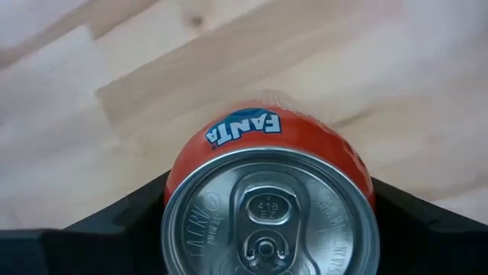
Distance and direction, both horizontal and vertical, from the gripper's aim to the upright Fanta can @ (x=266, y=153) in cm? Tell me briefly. Shift 0cm left and 3cm up.
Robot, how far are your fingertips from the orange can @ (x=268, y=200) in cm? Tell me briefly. About 4cm straight-line.
